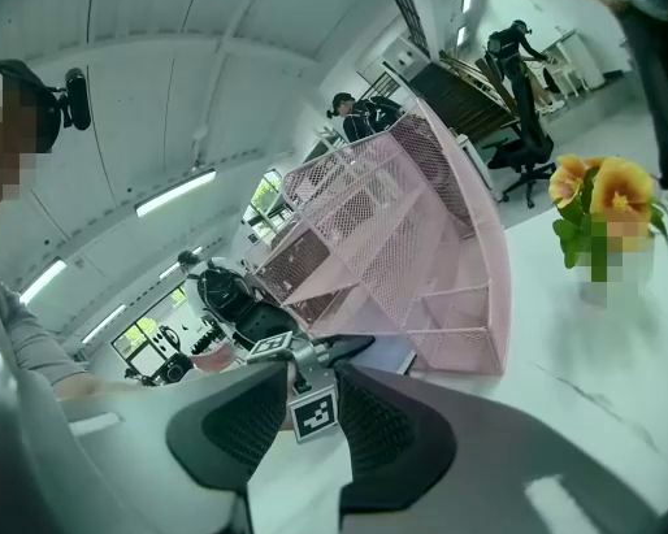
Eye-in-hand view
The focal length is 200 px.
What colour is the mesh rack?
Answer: The mesh rack is pink.
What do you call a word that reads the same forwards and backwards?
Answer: A palindrome
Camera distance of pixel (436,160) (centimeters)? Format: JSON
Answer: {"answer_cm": 33.5}
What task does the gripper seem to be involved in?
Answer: It seems to be handling or working near a mesh desk organizer on a white table.
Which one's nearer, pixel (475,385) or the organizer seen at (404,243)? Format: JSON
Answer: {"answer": "pixel (475,385)"}
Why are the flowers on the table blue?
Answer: They aren't blue; they're orange-yellow.
